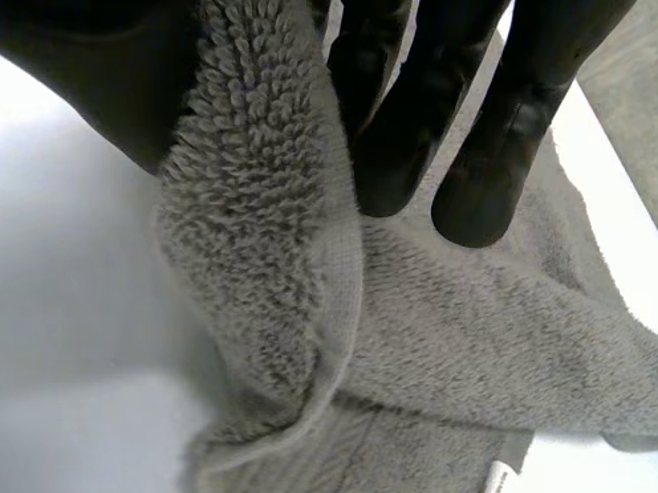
I'd like to know the distance between the surface at (575,114) and the surface at (580,125). Measure in millimeters.
14 mm
Based on this photo, what's the distance between the surface at (638,53) and the surface at (564,163)?
1: 272 mm
2: 189 mm
3: 392 mm
2: 189 mm
which one is more distant the surface at (564,163) or the surface at (575,114)
1: the surface at (564,163)
2: the surface at (575,114)
2: the surface at (575,114)
